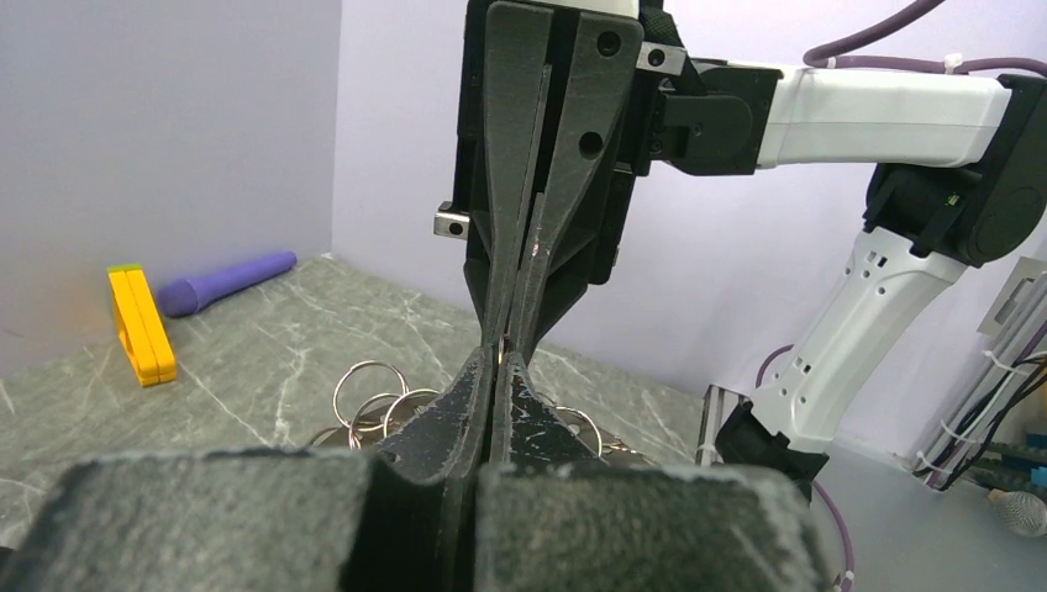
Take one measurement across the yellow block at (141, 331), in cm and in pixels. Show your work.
Real size ≈ 14.3 cm
Edges: (117, 267), (160, 382)
Size in the image = sqrt((160 - 117)^2 + (382 - 267)^2) = 123 px
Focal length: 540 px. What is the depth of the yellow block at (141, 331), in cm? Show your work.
Depth = focal length * real size / size in the image = 540 * 14.3 / 123 = 62.8 cm
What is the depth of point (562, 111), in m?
0.17
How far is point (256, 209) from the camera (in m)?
0.80
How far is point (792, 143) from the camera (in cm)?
31.2
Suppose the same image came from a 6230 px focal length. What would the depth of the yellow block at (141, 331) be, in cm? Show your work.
Depth = focal length * real size / size in the image = 6230 * 14.3 / 123 = 724.3 cm
